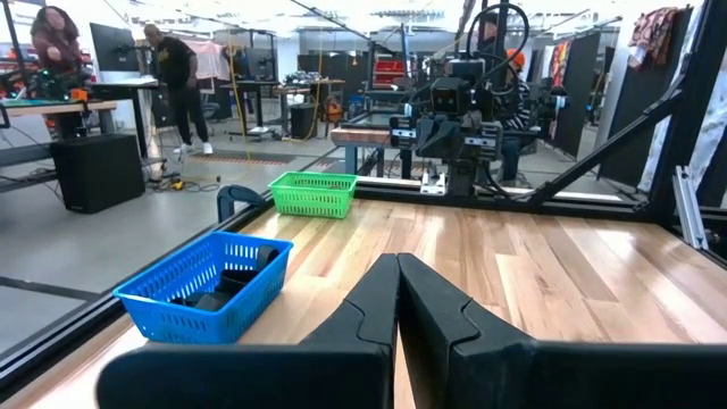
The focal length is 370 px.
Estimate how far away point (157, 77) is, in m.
4.099
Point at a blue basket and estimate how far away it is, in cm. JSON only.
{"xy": [170, 323], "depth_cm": 31.6}
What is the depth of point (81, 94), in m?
3.148
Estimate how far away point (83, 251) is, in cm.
241.0
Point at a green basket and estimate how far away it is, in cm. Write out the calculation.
Position in the image: (311, 193)
Endpoints: (271, 192), (352, 196)
Apparent size = √((352 - 271)² + (196 - 192)²) = 81 px
Physical size ≈ 14.4 cm
Distance = focal length × physical size / apparent size = 370 × 14.4 / 81 = 65.8 cm
